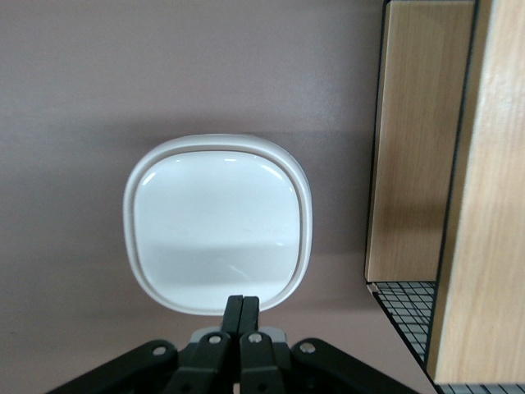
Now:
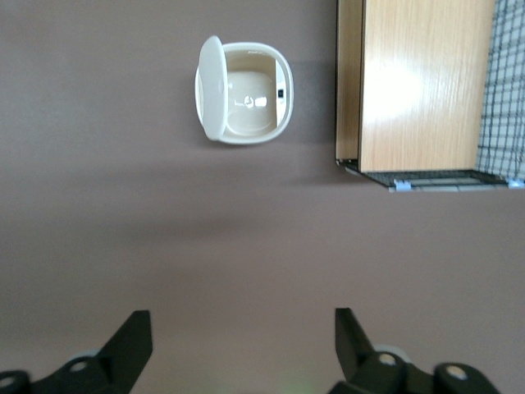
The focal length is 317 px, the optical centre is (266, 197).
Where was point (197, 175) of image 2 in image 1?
hidden
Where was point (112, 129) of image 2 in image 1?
[19, 226]
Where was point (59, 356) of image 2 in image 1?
out of view
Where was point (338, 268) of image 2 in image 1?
out of view
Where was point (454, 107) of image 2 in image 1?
out of view
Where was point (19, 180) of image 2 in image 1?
out of view
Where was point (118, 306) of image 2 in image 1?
out of view
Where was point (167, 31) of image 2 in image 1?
[101, 78]
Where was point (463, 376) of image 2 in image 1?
on the gripper
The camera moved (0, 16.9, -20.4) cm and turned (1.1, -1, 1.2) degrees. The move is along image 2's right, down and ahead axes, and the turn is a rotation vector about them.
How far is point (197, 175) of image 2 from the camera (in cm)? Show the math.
In image 1: hidden, so can't triangulate
Depth: about 58.7 cm
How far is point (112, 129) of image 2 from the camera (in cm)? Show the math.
In image 1: (19, 226)
Lens distortion: small
With the camera's turn undone = (19, 226) rotated by (-1.1, 1, -1.2) degrees = (28, 237)
Parallax in y = 237 - 129 = 108 px
Pixels from centre = 237 - 197 = 40 px
Depth = (focal length * move down - pixels from centre * move ahead) / parallax = (317 * 16.9 - 40 * (-20.4)) / 108 = (5357.3 - (-816)) / 108 = 6173.3 / 108 = 57.2 cm
